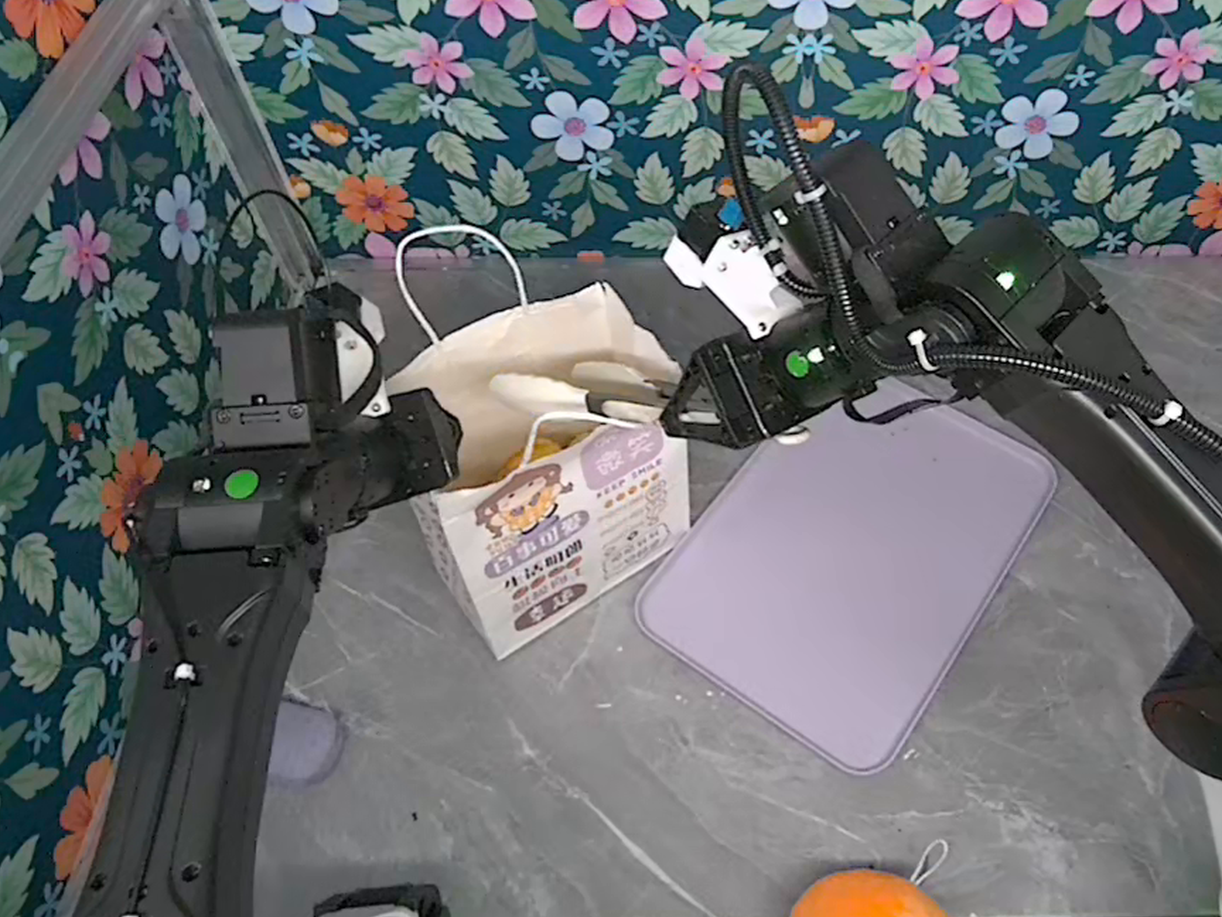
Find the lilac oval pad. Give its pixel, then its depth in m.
(309, 739), 0.859 m
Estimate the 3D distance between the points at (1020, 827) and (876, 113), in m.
0.706
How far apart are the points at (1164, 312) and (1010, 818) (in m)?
0.607
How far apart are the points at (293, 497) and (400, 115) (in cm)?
70.3
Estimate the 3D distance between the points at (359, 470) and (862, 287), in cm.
31.5
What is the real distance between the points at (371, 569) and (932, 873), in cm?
57.8
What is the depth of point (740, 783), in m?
0.865
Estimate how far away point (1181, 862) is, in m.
0.822
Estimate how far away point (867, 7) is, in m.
1.014
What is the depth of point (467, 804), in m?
0.859
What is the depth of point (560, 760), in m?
0.882
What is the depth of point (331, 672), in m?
0.927
